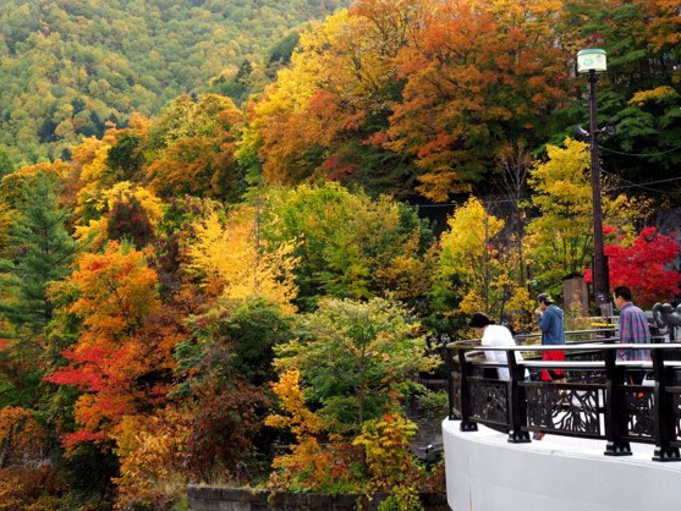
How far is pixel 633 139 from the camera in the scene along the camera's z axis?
145 ft

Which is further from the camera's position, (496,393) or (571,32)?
(571,32)

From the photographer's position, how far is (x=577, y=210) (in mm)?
35531

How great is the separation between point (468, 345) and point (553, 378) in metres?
1.58

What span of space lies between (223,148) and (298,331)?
49.9 metres

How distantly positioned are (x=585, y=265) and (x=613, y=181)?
9.04 m

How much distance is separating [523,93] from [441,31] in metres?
4.61

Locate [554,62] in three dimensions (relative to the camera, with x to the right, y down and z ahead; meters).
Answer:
(9.52, -8.57, 47.66)

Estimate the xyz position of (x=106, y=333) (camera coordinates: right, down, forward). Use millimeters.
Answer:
(-6949, 2311, 32103)

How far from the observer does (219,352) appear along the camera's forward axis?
25958 mm

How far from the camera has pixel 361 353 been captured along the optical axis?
71.8 ft

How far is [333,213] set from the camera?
40.3m

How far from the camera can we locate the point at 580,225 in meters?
35.4

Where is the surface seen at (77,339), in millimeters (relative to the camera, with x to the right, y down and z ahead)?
(-8498, 2708, 34895)

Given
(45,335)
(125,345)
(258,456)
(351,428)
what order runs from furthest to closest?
1. (45,335)
2. (125,345)
3. (258,456)
4. (351,428)

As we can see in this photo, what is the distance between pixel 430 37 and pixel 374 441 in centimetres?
3101

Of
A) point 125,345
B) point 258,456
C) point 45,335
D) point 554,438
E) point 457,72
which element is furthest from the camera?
point 457,72

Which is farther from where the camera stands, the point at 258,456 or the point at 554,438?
the point at 258,456

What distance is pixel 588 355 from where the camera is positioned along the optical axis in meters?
17.1

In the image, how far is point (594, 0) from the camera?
5028cm

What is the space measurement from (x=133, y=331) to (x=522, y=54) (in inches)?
925

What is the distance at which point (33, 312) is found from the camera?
42.3 metres
